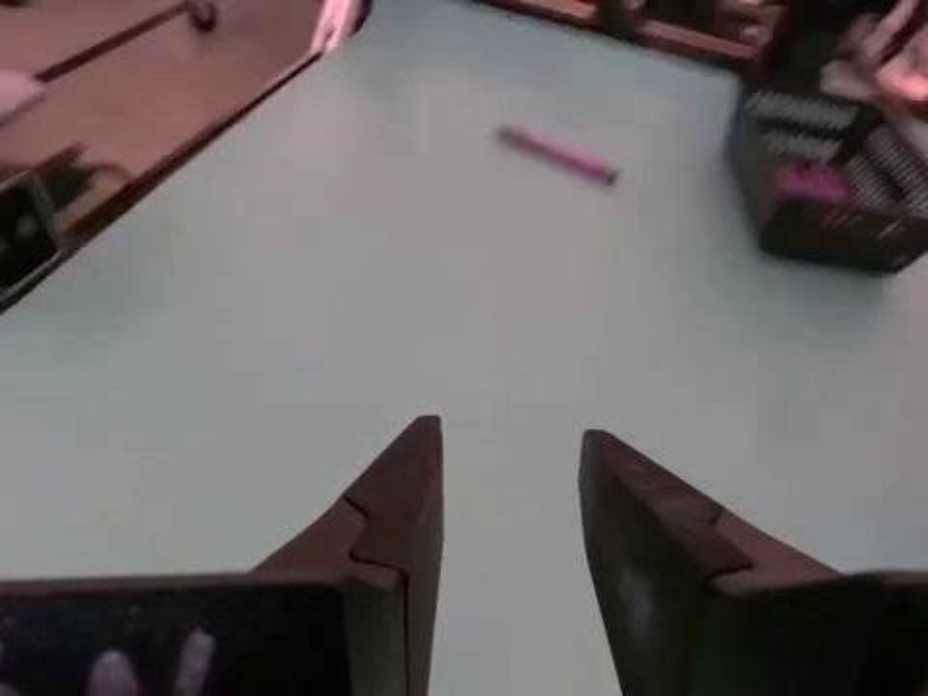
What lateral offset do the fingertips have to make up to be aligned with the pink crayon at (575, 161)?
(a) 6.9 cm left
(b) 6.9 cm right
(b)

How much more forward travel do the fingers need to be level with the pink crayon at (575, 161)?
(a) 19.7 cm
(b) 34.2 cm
(b)

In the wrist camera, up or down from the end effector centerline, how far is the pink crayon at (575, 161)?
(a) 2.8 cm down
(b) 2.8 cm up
(b)

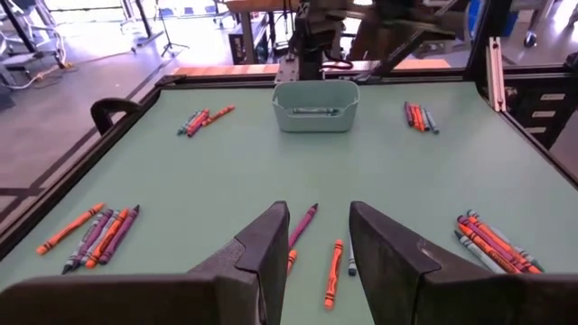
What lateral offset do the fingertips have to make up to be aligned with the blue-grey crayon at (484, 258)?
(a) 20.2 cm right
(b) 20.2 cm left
(a)

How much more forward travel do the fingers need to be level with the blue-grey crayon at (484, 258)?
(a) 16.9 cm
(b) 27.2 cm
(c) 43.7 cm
(a)

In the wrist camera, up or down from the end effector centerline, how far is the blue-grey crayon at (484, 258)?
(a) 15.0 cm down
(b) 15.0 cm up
(a)

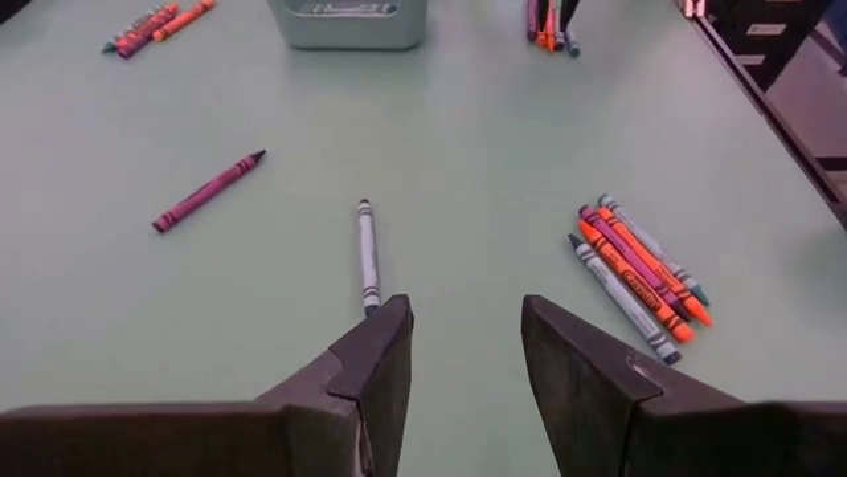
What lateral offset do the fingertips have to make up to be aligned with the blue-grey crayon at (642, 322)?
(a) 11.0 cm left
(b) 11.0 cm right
(b)

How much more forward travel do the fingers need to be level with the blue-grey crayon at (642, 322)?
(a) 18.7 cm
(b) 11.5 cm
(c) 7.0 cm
(b)

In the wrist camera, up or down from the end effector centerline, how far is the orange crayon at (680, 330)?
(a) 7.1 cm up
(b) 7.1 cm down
(b)

